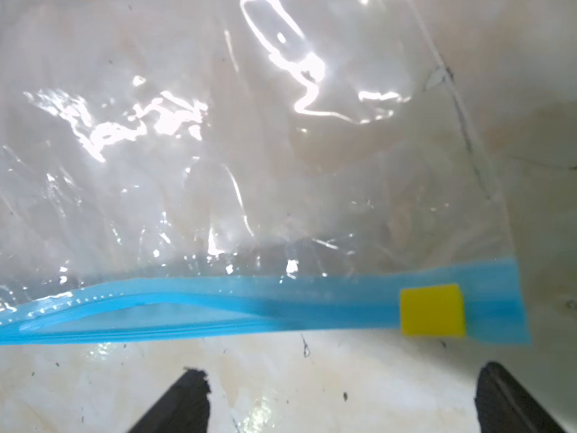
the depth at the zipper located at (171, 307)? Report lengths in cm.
Approximately 15 cm.

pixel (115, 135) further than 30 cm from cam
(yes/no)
No.

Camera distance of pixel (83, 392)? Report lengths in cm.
Approximately 19 cm.

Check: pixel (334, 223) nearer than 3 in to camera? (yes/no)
No.

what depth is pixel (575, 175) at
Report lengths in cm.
Approximately 8 cm.

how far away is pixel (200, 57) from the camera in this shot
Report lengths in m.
Approximately 0.12 m.

